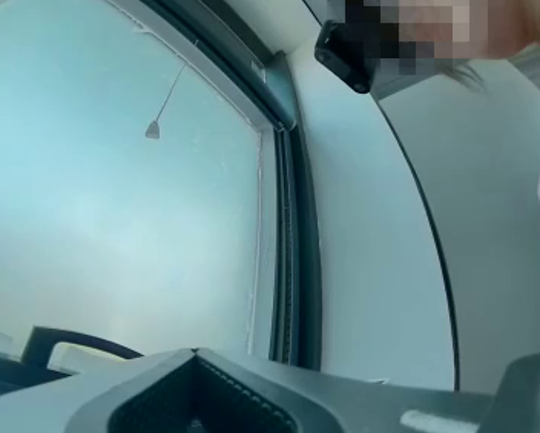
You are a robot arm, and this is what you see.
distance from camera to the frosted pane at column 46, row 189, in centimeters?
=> Around 19.2 cm.
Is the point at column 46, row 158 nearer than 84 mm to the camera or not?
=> No.
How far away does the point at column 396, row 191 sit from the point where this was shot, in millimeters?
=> Around 553 mm.
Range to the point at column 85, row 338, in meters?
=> Around 0.160 m.
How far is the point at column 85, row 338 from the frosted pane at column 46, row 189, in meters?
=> Around 0.186 m.
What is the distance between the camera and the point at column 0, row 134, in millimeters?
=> Around 150 mm.
